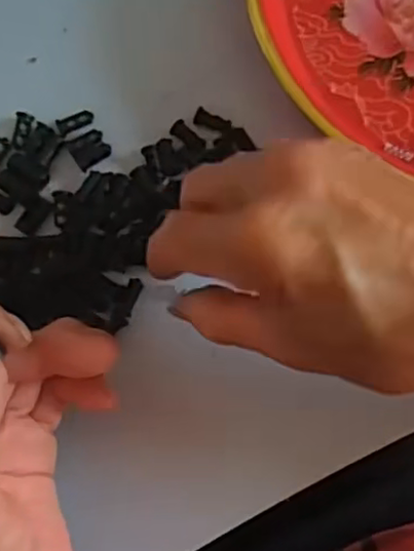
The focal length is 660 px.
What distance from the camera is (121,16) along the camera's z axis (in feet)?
1.030

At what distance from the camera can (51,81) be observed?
31.1cm

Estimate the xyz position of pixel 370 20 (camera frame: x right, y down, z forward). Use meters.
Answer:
(0.073, -0.114, 0.292)

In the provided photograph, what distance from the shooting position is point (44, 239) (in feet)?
0.966

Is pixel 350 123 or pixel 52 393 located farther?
pixel 350 123

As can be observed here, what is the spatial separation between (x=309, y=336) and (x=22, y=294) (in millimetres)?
145

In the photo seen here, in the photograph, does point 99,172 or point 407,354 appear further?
point 99,172

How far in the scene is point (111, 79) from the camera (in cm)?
30.7

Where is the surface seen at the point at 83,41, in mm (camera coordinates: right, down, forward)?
(-56, -108, 313)

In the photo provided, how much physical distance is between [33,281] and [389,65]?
0.600 ft

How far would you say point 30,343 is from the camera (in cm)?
22.7

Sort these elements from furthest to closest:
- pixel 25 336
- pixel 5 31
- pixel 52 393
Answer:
pixel 5 31 > pixel 52 393 > pixel 25 336

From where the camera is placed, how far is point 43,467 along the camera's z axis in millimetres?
251

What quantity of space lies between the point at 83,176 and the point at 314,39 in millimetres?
119

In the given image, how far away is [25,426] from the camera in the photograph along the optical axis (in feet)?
0.804

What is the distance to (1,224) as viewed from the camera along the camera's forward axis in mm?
299

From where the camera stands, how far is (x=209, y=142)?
294 millimetres

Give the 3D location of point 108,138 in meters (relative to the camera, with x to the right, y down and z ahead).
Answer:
(-0.043, -0.061, 0.299)

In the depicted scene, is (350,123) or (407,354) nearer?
(407,354)

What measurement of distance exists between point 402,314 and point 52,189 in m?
0.173

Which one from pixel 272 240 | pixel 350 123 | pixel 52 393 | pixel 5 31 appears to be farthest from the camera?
pixel 5 31

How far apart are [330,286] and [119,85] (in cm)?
16.7

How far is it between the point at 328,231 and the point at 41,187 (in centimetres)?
15.6
